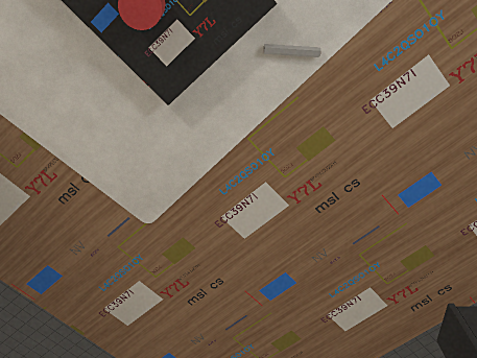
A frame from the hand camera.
in-plane offset from the gripper's centerline to the cylinder: 5.0 centimeters to the left / 1.4 centimeters up
gap fingertips the driver bit: 34.2 centimeters
the point at (112,115) side relative to gripper (left/right): left
the cylinder approach depth from the fingertips: 30.0 centimeters
